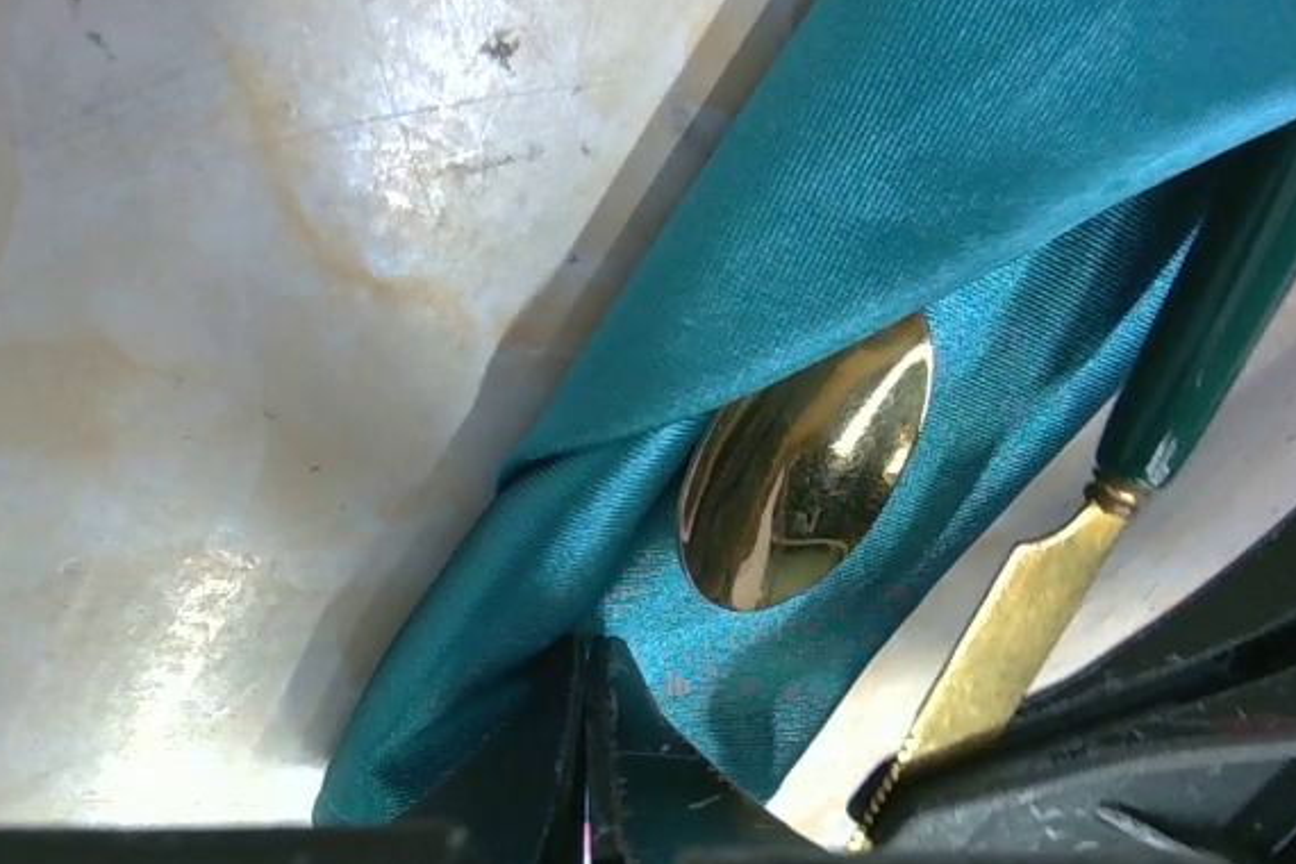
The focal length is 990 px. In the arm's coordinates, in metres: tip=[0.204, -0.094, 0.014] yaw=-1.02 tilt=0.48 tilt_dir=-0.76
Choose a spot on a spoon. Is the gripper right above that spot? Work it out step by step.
Spoon: at (803, 453)
Going straight down, the gripper lands at: (572, 633)
Offset right in the picture ~ 0.025 m
Offset up in the picture ~ 0.037 m
Picture right, in the arm's axes = (cos(yaw), sin(yaw)) = (cos(-1.02), sin(-1.02)) = (0.523, -0.852)
Picture up, in the arm's axes = (-sin(yaw), cos(yaw)) = (0.852, 0.523)
Move = offset right * picture right + offset up * picture up = 0.025 * (0.523, -0.852) + 0.037 * (0.852, 0.523) = (0.045, -0.002) m
Target = tip + move = (0.204, -0.094) + (0.045, -0.002) = (0.249, -0.096) m
Length of the move = sqrt(0.045**2 + (-0.002)**2) = 0.045 m
Lined up (within 0.02 m)? 0.045 >= 0.02, so no
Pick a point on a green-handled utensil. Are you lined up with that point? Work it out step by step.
Green-handled utensil: at (1292, 169)
Going straight down, the gripper lands at: (572, 633)
Offset right in the picture ~ 0.085 m
Offset up in the picture ~ 0.068 m
Picture right, in the arm's axes = (cos(yaw), sin(yaw)) = (cos(-1.02), sin(-1.02)) = (0.523, -0.852)
Picture up, in the arm's axes = (-sin(yaw), cos(yaw)) = (0.852, 0.523)
Move = offset right * picture right + offset up * picture up = 0.085 * (0.523, -0.852) + 0.068 * (0.852, 0.523) = (0.102, -0.037) m
Target = tip + move = (0.204, -0.094) + (0.102, -0.037) = (0.306, -0.131) m
Length of the move = sqrt(0.102**2 + (-0.037)**2) = 0.109 m
Lined up (within 0.02 m)? 0.109 >= 0.02, so no
